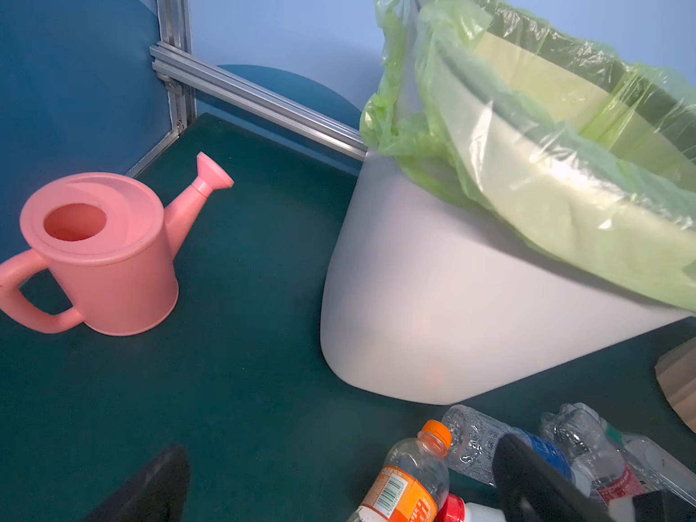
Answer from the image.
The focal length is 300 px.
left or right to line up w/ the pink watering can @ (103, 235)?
left
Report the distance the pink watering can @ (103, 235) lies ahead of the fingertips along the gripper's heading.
Estimated 16.5 centimeters.
